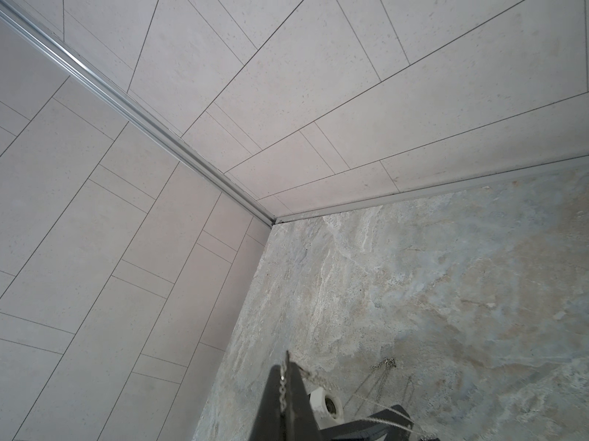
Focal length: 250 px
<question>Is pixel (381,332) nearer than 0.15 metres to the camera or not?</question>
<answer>No.</answer>
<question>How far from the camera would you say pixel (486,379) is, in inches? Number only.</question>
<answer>10.8</answer>
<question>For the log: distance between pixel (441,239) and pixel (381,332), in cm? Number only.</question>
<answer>15.9</answer>
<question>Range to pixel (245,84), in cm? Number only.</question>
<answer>42.3</answer>
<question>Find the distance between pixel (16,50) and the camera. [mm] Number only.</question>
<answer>473</answer>
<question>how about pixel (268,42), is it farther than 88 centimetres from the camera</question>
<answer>No.</answer>
